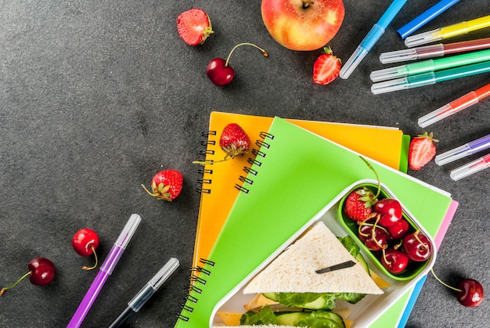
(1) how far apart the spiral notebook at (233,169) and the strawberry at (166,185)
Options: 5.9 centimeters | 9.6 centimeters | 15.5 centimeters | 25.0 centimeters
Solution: 5.9 centimeters
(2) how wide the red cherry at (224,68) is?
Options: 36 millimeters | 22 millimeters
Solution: 22 millimeters
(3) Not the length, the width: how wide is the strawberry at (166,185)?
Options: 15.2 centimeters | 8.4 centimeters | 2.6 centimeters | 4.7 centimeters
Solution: 2.6 centimeters
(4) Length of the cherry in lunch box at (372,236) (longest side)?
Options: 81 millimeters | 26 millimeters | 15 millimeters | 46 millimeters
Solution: 26 millimeters
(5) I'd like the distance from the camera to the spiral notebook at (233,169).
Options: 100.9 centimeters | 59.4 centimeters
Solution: 59.4 centimeters
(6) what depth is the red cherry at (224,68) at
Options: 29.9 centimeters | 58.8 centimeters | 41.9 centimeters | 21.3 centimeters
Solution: 58.8 centimeters
